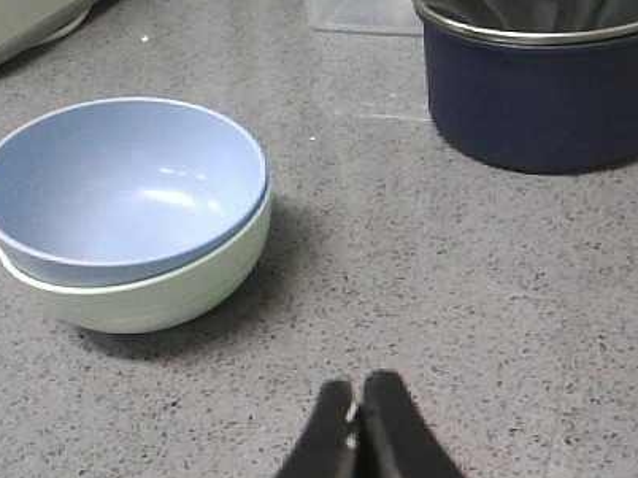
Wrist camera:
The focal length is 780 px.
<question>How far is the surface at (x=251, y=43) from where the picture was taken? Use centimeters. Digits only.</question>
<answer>65.2</answer>
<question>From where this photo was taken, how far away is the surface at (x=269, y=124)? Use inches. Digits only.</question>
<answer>21.5</answer>
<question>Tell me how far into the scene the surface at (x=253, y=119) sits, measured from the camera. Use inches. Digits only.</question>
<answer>21.8</answer>
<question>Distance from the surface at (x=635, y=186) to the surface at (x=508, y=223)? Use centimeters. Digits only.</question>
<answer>7.7</answer>
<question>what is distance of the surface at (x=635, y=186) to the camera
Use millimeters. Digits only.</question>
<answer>434</answer>
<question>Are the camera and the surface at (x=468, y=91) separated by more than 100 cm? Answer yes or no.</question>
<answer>No.</answer>
